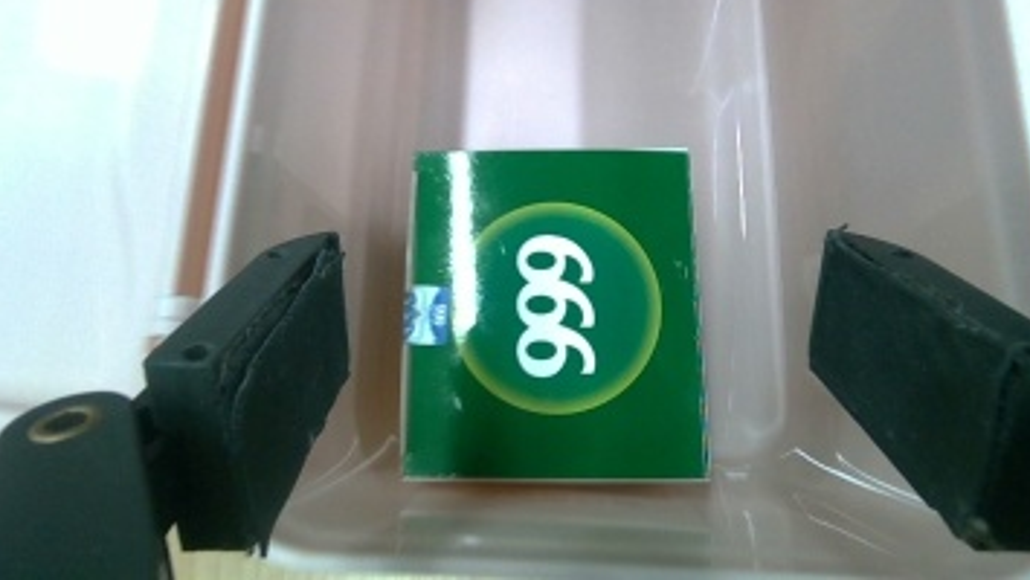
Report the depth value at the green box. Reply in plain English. Looks like 0.155 m.
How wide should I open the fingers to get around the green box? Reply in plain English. 0.074 m
